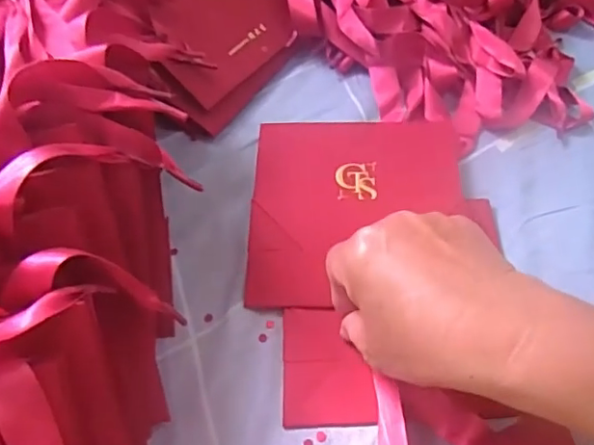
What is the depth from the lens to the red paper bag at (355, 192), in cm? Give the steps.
Edge pixels: (250, 212), (463, 212)
True size across the view ≈ 14.0 cm
Size in pixels = 463 - 250 = 213 px
Focal length ≈ 560 px
Depth = focal length · true size / size in pixels = 560 · 14.0 / 213 = 36.8 cm
